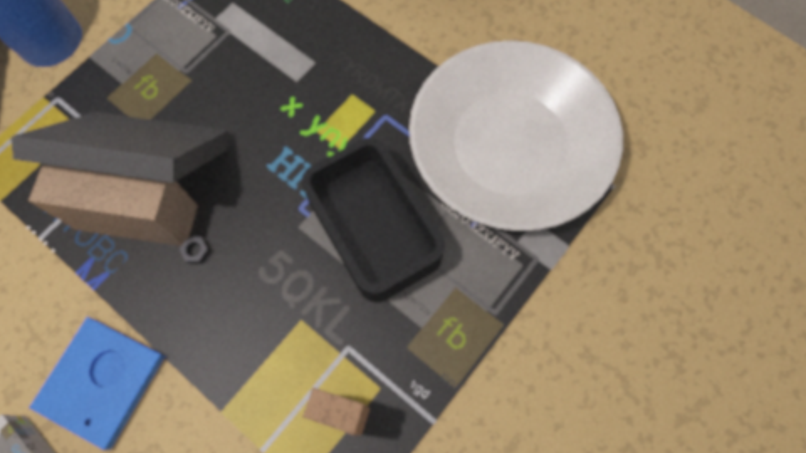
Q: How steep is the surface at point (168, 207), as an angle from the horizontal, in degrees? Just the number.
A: 90
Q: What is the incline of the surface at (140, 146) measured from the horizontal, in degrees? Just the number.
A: 50
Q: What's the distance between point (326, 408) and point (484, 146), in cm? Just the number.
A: 21.2
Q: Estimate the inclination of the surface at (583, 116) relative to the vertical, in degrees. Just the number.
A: 57
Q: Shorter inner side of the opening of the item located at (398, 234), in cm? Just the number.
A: 5.0
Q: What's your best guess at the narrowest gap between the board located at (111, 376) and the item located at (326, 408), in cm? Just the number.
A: 10.7
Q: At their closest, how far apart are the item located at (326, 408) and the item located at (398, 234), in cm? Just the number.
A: 6.4
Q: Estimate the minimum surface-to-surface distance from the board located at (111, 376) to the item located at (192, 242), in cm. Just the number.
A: 5.9
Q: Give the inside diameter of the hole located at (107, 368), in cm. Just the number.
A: 2.3
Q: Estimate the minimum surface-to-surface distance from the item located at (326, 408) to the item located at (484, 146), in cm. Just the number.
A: 13.4
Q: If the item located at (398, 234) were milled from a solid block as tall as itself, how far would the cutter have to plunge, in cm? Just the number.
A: 2.5
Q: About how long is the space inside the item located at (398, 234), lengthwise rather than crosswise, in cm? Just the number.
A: 8.6
